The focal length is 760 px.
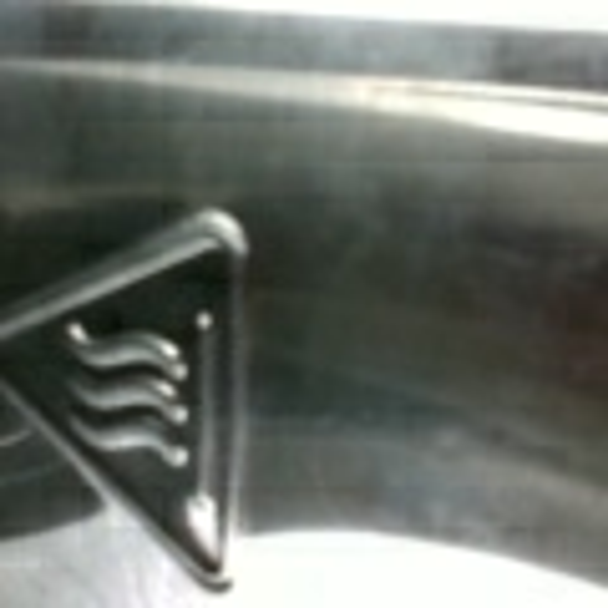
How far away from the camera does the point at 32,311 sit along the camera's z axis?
0.07m

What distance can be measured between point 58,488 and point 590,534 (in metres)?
0.05

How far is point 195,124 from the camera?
0.176 feet

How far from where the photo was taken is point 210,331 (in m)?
0.06

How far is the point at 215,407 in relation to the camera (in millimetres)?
62

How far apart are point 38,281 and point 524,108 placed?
42mm

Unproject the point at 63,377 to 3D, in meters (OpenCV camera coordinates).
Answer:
(-0.023, 0.004, 0.068)

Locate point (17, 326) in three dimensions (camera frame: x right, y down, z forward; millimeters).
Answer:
(-27, 0, 68)

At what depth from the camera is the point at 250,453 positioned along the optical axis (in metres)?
0.06

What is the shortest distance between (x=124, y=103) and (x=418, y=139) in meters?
0.02

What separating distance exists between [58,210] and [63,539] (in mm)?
33

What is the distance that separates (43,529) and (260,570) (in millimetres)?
25

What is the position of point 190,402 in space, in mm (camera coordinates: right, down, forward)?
(-11, 6, 63)

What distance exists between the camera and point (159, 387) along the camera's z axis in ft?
0.21

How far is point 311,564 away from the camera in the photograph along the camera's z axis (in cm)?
6.3

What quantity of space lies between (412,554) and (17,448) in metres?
0.04

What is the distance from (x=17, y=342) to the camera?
69 mm

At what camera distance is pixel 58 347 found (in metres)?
0.07
